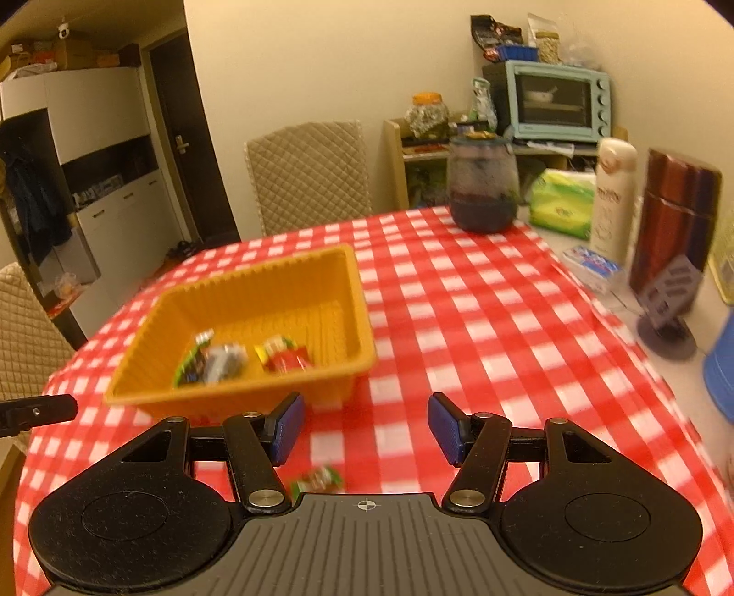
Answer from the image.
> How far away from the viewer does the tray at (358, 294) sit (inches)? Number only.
12.9
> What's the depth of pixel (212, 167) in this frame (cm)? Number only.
275.6
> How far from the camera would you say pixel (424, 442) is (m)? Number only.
0.261
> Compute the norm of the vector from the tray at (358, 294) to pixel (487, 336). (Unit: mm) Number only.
143
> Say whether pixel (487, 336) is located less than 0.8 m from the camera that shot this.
Yes.
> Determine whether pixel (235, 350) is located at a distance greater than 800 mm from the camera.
No.
